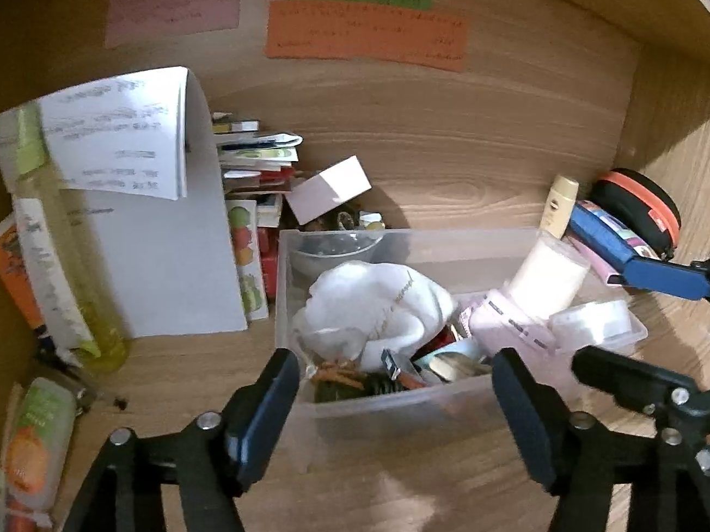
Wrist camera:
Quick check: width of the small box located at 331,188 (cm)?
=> Approximately 3.3 cm.
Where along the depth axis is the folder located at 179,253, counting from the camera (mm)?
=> Close to 209 mm.
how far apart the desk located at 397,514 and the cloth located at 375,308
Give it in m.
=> approx 0.130 m
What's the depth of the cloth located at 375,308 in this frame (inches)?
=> I'd say 8.1 in.
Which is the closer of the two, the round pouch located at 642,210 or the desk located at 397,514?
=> It looks like the desk is nearer.
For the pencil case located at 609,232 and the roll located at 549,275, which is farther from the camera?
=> The more distant is the pencil case.
